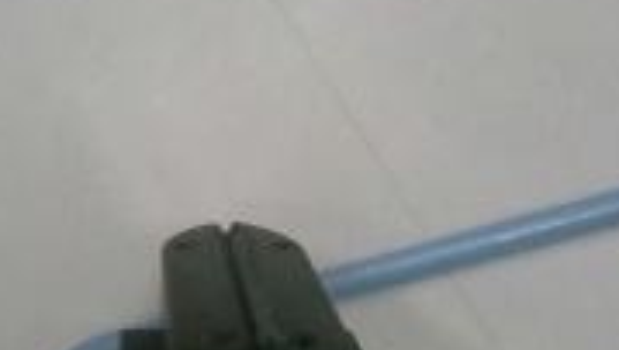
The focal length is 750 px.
Work out how far pixel (212,147) is from the camera's viewpoint. Report lengths in millimetres. Number only.
=> 123
Can you tell me which is farther away, pixel (91,299) or pixel (316,324)?
=> pixel (91,299)
the camera and pixel (268,22) less than 70 mm apart? Reply YES or NO.
=> NO
how far away is pixel (15,143) from the camera in this shot
Report lengths in millimetres. Number only.
=> 125
What distance is pixel (1,216) from the camera at (millimetres)? Number only.
=> 119
Guess how far pixel (212,226) is from the lens. Report lengths in millimetres. Number only.
=> 117
Give the 3D distance separating pixel (1,216) and pixel (15,143). Report lengths in millimetres. Number only.
=> 13
Tell me the distance between pixel (212,226) and pixel (268,22). Report lengths in millimetres. Number only.
=> 38
